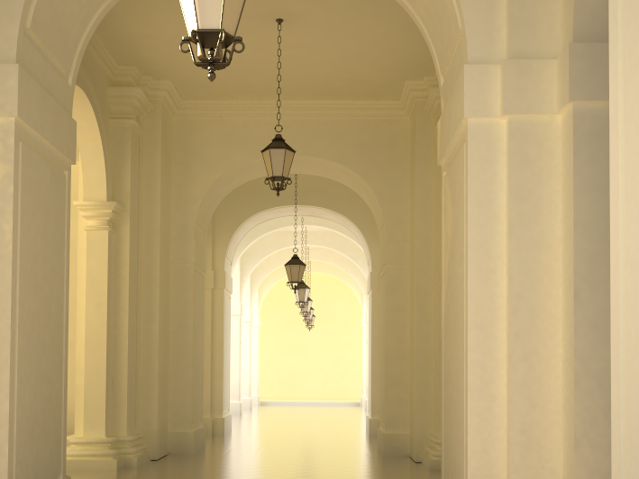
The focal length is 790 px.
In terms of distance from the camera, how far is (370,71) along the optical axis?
45.0ft

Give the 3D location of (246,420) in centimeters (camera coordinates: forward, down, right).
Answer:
(2404, 563, -227)

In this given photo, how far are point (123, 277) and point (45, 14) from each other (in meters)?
6.56

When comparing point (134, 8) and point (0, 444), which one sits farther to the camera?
point (134, 8)

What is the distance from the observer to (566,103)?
6053mm

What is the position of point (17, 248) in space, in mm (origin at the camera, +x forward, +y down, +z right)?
(6440, 74, -2450)

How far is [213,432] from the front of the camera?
61.2ft

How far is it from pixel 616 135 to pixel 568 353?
122 inches

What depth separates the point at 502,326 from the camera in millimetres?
6154

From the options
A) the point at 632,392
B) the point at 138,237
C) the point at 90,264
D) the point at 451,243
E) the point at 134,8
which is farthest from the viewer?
the point at 138,237

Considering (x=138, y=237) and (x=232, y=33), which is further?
(x=138, y=237)

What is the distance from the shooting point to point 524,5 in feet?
21.2

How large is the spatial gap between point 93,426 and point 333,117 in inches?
282

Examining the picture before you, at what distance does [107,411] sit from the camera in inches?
490

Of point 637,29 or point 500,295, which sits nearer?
point 637,29

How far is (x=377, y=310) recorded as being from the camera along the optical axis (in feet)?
62.9

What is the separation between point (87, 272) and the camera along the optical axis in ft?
41.6

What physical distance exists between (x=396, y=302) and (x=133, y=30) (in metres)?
6.45

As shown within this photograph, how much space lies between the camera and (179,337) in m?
14.6

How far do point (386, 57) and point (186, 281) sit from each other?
17.6ft

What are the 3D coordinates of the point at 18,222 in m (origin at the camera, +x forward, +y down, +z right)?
(6.47, -0.13, -2.45)

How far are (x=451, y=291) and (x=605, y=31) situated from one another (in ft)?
7.80

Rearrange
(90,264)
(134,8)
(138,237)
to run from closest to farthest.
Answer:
(134,8) < (90,264) < (138,237)
